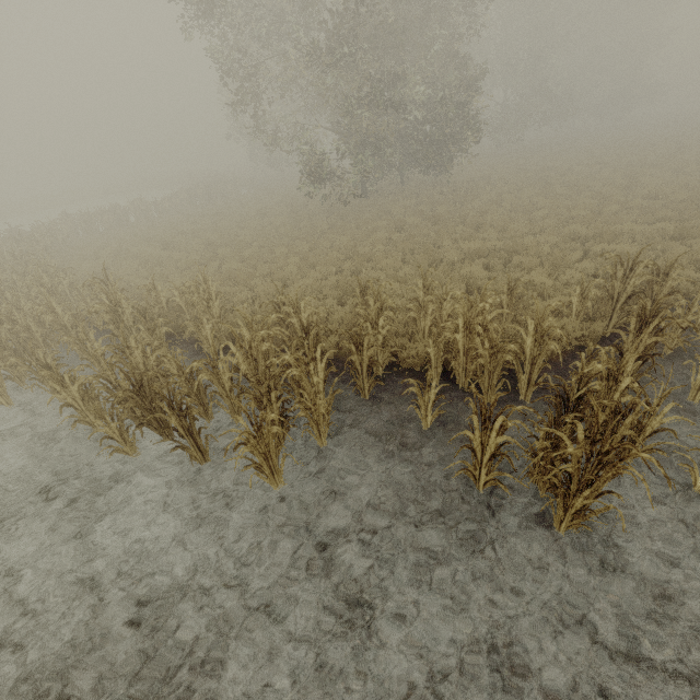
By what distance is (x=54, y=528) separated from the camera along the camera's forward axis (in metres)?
5.46

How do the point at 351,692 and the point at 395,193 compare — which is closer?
the point at 351,692

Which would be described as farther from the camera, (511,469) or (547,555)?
(511,469)

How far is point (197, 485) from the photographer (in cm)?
579

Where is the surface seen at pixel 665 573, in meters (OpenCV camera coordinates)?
(3.57, 2.53, 3.96)

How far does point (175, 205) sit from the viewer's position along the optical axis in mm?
29188

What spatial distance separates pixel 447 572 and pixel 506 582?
0.66 metres

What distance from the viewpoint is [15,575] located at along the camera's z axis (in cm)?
491

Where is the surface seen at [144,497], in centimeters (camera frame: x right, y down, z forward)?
(-336, 241, 574)

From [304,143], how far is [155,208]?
17.1m

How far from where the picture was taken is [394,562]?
4410 mm

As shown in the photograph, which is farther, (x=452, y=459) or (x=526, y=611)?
(x=452, y=459)

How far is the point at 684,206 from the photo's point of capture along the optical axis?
13188 millimetres

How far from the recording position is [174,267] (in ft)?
50.8

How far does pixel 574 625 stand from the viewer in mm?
3682

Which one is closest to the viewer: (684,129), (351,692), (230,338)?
(351,692)

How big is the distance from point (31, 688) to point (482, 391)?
6988 millimetres

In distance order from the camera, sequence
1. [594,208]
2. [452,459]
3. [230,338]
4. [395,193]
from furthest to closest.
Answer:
[395,193] → [594,208] → [230,338] → [452,459]

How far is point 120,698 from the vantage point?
144 inches

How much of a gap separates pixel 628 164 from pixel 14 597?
1211 inches
